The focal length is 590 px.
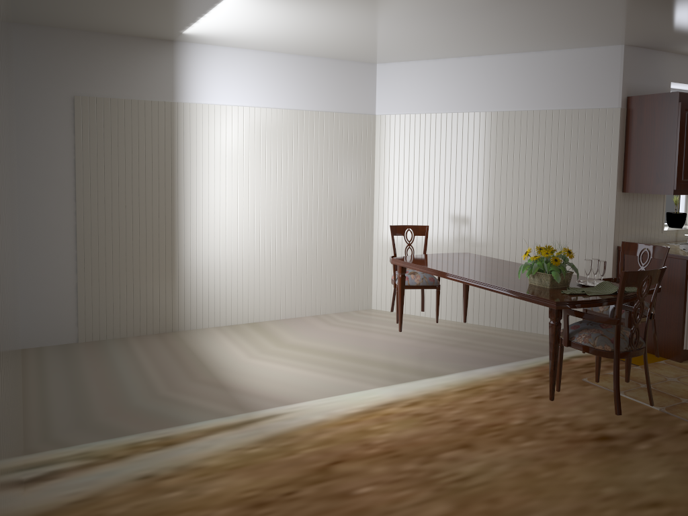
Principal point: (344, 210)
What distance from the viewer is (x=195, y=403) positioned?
11.7 feet

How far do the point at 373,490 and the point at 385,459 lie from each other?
286 mm

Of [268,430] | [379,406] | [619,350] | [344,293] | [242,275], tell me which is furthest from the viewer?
[344,293]

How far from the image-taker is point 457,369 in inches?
168

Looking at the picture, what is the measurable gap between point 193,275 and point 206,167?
0.94 meters

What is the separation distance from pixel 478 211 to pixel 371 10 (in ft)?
7.55

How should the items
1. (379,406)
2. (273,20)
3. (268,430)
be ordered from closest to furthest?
1. (268,430)
2. (379,406)
3. (273,20)

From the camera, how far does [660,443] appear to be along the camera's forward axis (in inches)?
124

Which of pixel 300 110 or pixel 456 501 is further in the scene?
pixel 300 110

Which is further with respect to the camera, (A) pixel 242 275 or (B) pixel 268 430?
(A) pixel 242 275

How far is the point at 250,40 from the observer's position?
486 cm

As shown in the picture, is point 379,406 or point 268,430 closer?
point 268,430

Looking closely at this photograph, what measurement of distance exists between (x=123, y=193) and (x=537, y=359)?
3501mm

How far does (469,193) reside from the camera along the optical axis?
5.46 m

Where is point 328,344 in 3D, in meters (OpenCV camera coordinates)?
(-0.13, 1.08, 4.81)

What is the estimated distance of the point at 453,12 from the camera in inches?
152

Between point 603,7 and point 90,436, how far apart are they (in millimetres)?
3869

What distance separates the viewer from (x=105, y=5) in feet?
12.6

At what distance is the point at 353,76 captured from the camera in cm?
574

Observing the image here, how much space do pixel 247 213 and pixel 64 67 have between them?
1.87 meters

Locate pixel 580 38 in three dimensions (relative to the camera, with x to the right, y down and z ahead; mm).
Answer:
(1825, -1324, 4577)

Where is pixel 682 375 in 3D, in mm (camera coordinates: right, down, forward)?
(2383, 1165, 4183)

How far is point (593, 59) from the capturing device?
192 inches
